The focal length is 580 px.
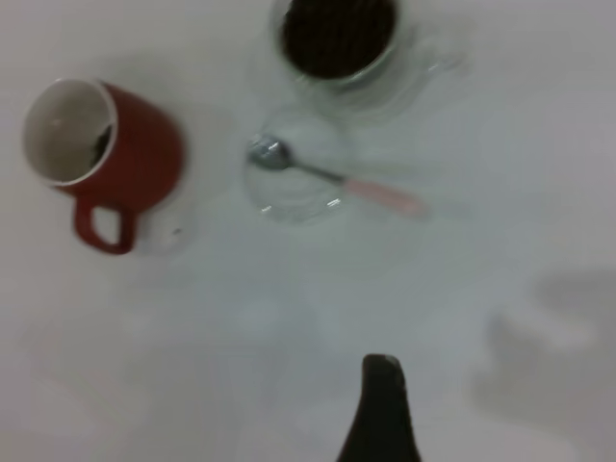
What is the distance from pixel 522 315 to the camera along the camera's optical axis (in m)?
0.379

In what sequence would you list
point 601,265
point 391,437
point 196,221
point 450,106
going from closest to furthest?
point 391,437 → point 601,265 → point 450,106 → point 196,221

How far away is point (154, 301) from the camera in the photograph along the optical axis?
0.468 metres

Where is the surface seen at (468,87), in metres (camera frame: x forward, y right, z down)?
(0.410, 0.115, -0.104)

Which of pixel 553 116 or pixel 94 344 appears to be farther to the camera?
pixel 94 344

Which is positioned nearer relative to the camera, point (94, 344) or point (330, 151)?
point (330, 151)

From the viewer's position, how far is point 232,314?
1.459 feet

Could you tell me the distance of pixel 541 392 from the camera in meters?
0.370

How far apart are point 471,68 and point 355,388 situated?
23.7cm

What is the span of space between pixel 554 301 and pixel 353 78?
189mm

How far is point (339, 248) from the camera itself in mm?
424

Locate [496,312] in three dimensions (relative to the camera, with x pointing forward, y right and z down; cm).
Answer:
(38.4, 12.6, 4.9)

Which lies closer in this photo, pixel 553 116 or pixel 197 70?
pixel 553 116

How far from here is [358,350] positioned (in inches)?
16.16

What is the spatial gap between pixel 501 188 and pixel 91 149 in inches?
11.88

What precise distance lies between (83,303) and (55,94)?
0.567ft

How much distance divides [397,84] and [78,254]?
0.294m

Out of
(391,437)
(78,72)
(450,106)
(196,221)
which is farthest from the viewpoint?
(78,72)

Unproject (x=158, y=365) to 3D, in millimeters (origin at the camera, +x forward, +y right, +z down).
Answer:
(461, -113, 101)

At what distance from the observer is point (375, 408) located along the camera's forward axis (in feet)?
0.331

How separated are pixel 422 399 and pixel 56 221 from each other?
336 millimetres

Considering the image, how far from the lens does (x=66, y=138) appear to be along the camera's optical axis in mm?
431

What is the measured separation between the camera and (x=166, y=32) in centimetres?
49.4
